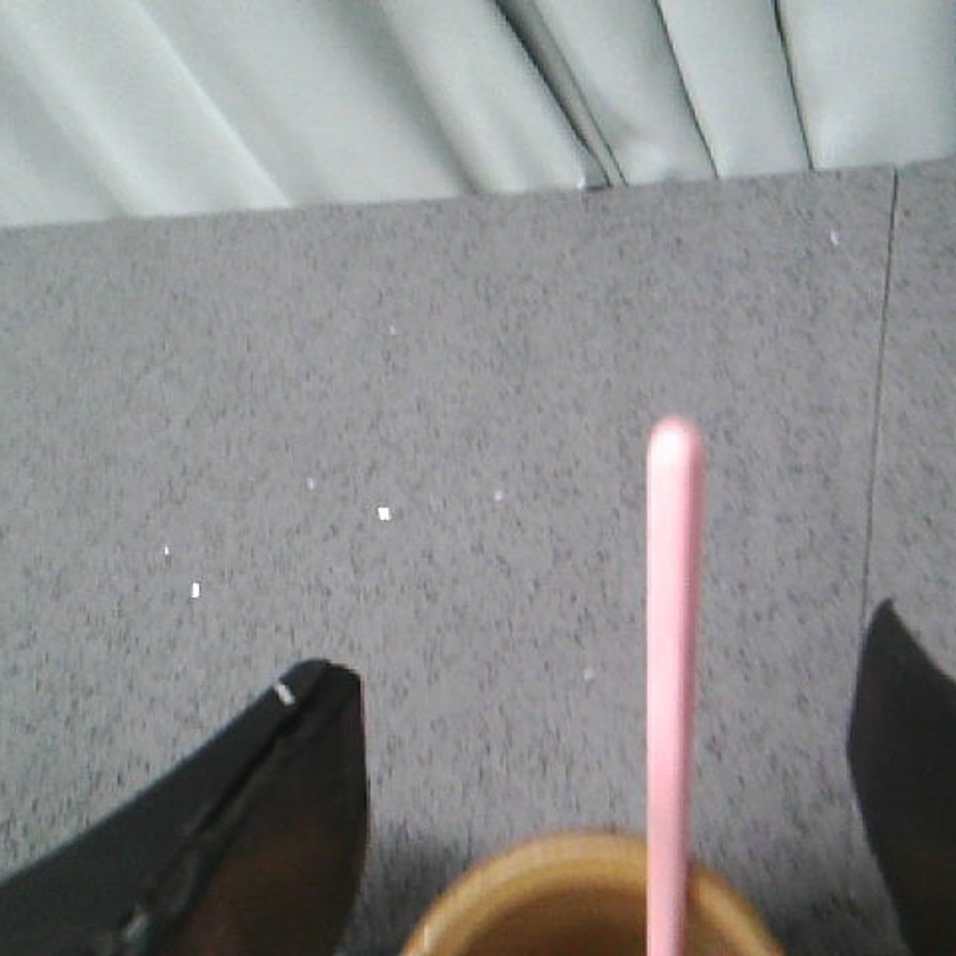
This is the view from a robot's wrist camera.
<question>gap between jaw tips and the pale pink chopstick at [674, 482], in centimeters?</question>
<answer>approximately 3.2 centimeters</answer>
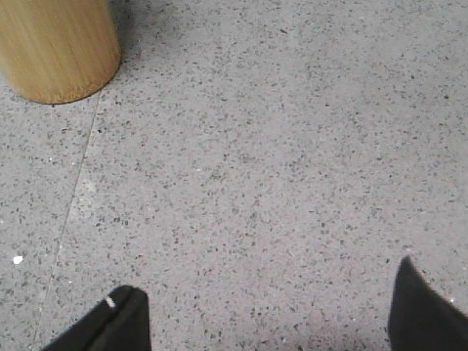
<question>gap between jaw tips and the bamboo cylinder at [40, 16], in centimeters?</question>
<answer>approximately 22.6 centimeters</answer>
